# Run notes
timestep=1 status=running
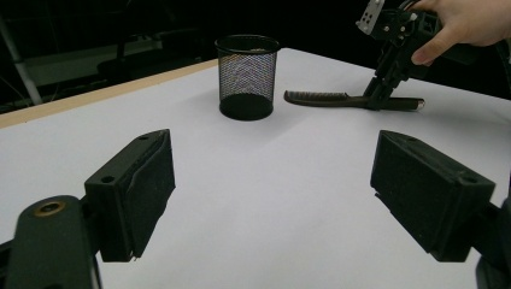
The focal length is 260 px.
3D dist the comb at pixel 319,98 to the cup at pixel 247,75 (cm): 14.1
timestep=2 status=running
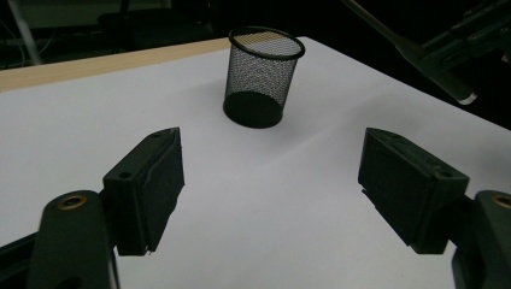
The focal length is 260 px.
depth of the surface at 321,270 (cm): 21.2
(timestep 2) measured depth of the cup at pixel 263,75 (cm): 28.9
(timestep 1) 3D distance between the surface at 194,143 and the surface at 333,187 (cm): 17.2
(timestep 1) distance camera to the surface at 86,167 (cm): 28.2
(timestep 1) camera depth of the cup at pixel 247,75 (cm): 34.0
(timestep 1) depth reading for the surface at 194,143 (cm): 32.7
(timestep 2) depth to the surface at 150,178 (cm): 7.5
